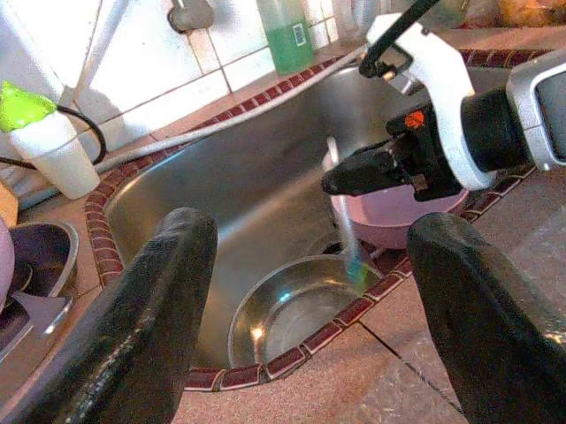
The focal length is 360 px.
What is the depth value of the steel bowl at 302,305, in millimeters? Close to 350 millimeters.
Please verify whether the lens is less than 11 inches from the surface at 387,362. Yes
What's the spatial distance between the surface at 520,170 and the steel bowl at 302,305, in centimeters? It comes to 22.1 centimeters.
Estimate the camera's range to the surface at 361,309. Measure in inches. The camera is 6.7 inches from the surface at 361,309.
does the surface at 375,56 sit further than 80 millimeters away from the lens Yes
